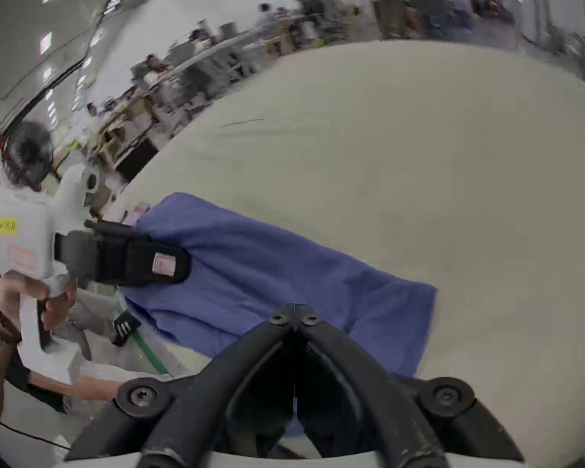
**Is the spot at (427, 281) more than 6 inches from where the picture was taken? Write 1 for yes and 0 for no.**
1

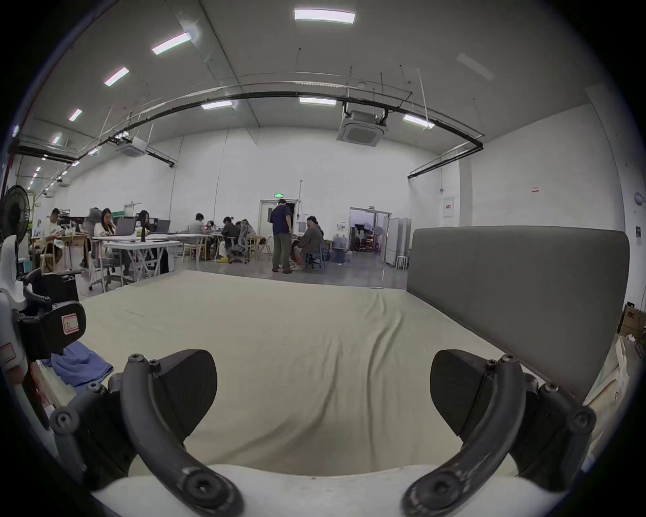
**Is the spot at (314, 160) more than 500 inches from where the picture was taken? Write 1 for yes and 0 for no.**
0

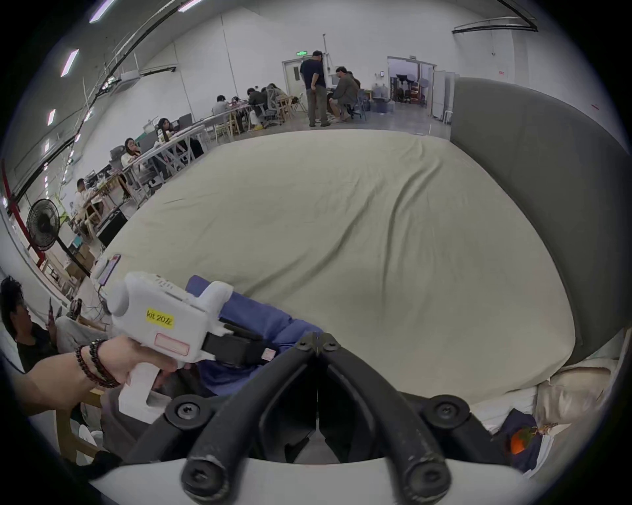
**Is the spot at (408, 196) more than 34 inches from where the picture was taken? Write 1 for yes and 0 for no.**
0

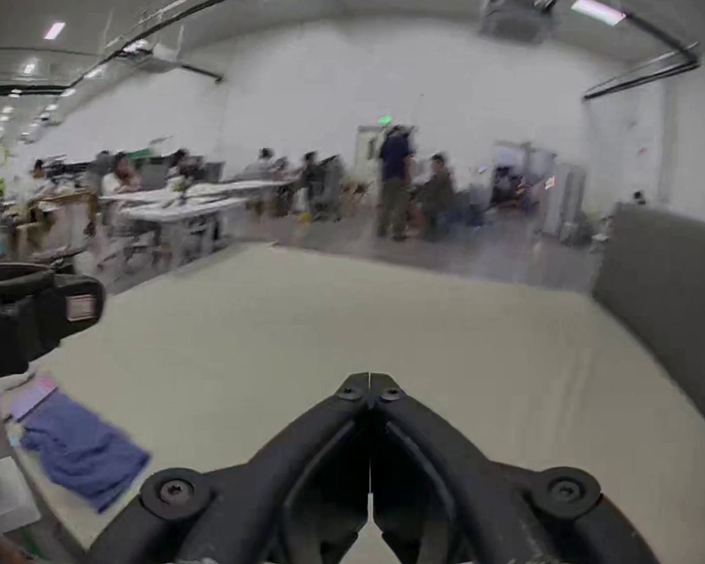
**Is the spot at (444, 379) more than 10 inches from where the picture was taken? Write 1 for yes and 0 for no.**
1

